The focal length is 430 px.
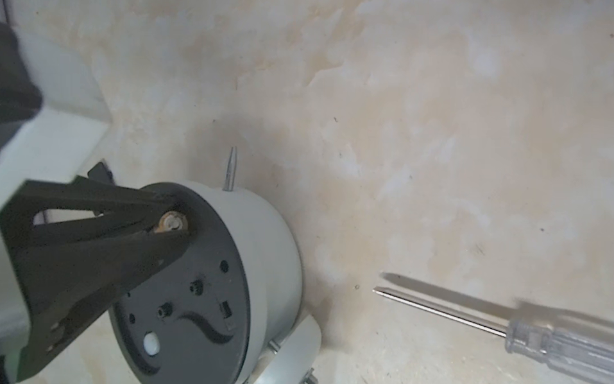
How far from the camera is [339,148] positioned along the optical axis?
0.786 ft

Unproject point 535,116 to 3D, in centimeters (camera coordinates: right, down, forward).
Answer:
(10.1, -3.1, 17.3)

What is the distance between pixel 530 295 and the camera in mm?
186

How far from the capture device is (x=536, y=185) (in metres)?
0.18

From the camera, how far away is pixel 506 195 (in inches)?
7.32

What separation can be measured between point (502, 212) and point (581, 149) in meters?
0.04

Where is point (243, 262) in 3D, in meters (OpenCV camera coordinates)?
(-0.028, 0.031, 0.221)

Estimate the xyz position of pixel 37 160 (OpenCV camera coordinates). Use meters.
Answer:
(-0.070, -0.009, 0.130)

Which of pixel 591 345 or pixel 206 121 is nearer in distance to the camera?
pixel 591 345

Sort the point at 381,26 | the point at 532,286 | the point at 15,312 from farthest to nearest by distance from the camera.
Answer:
the point at 381,26 > the point at 532,286 > the point at 15,312

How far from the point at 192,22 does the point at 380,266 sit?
0.20 metres

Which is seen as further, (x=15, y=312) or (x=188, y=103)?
(x=188, y=103)

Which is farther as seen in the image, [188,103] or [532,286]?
[188,103]

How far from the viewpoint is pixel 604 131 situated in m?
0.16

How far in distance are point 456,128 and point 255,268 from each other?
118 millimetres

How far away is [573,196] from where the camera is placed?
0.17 meters

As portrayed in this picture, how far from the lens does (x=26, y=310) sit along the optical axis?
163 mm

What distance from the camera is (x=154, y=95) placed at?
332mm

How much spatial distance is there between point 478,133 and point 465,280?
2.65 inches

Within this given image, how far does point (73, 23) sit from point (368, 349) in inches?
13.45

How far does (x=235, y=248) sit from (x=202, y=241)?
0.02 metres

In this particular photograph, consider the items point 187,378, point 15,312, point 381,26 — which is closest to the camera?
point 15,312

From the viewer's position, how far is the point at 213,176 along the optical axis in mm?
305
